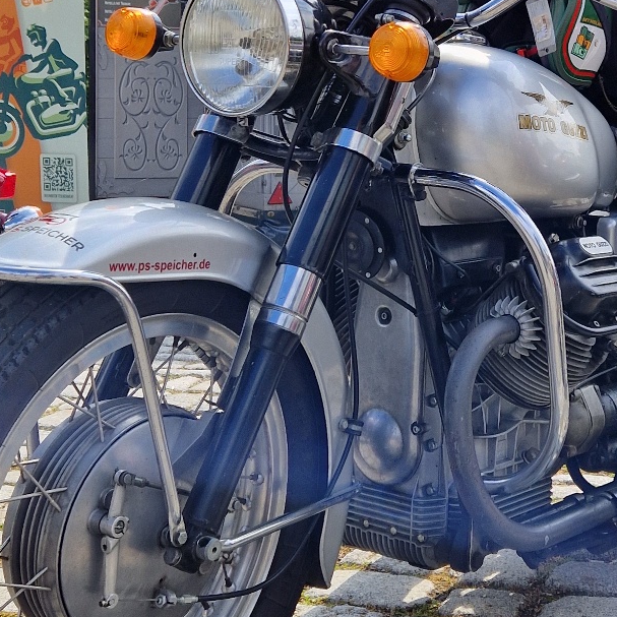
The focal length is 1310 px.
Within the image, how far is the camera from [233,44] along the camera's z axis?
2149mm

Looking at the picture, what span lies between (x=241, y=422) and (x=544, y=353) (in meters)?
0.61

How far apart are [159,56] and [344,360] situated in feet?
27.9

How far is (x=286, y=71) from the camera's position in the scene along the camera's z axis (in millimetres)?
2063

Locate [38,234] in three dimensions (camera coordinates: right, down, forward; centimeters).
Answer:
(-40, -12, 204)

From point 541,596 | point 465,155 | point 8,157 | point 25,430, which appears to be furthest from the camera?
point 8,157

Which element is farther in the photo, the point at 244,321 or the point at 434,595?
the point at 434,595

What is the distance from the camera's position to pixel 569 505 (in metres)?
2.58

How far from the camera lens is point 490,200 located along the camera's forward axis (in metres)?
2.23

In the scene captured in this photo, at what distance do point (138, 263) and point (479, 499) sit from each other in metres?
0.72

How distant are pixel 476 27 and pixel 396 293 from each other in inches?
20.9

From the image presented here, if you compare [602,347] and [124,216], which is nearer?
[124,216]

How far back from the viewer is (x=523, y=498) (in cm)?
243

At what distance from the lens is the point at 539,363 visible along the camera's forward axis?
93.7 inches

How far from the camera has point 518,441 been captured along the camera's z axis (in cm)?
255

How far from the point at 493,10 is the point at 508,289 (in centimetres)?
52

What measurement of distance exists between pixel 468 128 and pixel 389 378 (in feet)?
1.56

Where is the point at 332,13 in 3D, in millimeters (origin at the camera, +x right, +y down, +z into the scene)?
(40, -512, 2259)

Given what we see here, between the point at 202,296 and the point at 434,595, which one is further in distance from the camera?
the point at 434,595

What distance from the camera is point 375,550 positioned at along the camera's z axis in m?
2.45

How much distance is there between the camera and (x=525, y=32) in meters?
2.68

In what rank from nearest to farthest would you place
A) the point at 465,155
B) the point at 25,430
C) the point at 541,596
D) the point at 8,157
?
1. the point at 25,430
2. the point at 465,155
3. the point at 541,596
4. the point at 8,157

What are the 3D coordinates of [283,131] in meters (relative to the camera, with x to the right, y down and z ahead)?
(-0.05, -0.32, 2.38)
